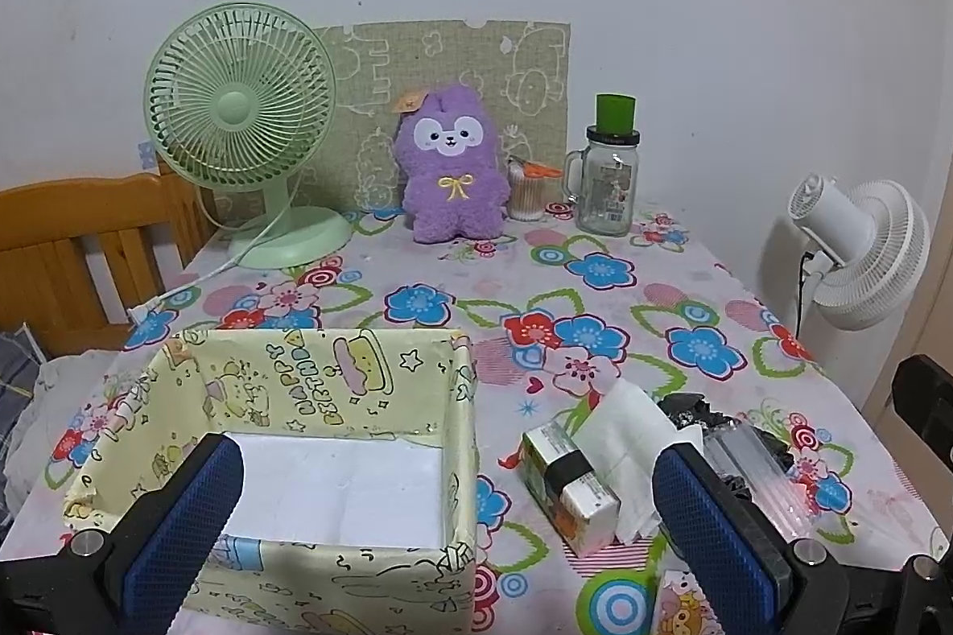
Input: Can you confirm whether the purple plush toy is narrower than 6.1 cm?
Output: Nope
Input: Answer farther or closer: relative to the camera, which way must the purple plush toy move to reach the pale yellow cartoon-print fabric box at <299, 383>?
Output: closer
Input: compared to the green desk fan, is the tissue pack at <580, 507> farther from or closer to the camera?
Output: closer
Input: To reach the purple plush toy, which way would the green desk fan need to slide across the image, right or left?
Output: right
